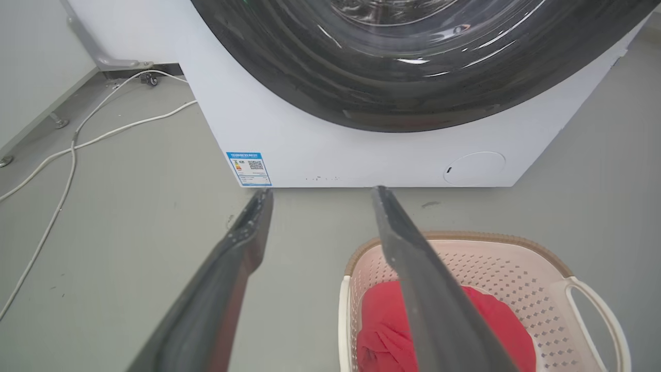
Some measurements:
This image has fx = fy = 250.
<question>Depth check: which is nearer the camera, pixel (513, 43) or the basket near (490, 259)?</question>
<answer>Pixel (513, 43).</answer>
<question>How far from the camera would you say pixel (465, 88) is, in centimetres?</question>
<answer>Approx. 32.7 centimetres.</answer>
